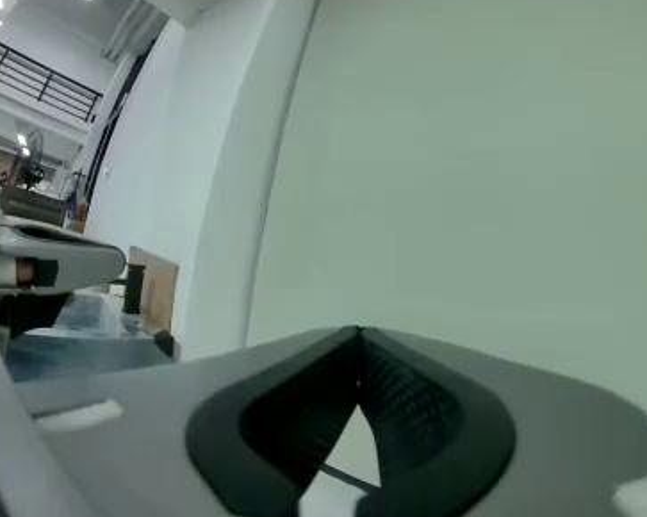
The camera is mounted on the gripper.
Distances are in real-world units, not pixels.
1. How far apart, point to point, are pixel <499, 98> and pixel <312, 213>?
60.1 cm
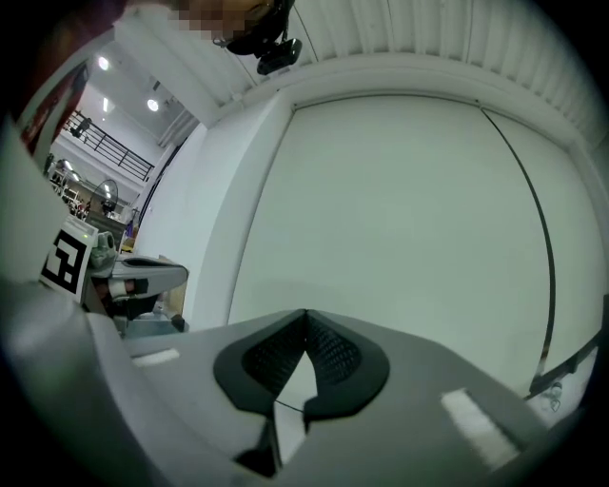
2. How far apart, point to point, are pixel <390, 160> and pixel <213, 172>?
103.7 cm
